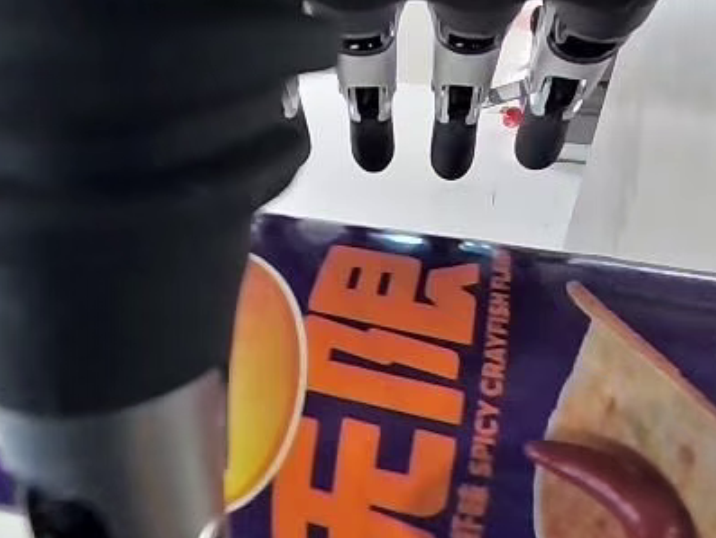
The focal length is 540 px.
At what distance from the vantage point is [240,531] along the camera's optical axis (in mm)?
96

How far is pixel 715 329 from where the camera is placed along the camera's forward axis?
0.091 m

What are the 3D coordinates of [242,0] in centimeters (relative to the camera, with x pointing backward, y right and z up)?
(-4.7, -1.0, 2.3)

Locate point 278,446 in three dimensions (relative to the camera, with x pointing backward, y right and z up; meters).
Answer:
(-0.093, -0.013, -0.030)

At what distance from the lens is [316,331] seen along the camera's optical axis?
9.4 centimetres

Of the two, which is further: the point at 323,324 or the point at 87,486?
the point at 323,324

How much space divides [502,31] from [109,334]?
121 mm

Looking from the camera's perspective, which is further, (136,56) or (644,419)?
(644,419)

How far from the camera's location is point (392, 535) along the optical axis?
0.302ft

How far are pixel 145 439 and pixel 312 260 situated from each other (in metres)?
0.046

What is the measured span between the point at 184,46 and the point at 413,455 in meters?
0.071

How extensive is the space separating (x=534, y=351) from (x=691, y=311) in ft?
0.091

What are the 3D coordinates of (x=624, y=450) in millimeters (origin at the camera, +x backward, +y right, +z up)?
(-89, 44, -30)

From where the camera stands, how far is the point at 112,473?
61 millimetres

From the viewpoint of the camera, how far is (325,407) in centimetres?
9.2

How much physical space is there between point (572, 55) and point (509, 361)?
85 mm

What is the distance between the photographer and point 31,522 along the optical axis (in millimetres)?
64

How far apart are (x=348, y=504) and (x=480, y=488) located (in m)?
0.022

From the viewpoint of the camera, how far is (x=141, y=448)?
0.061 meters

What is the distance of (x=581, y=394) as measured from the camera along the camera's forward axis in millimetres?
91

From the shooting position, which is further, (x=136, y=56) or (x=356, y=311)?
(x=356, y=311)
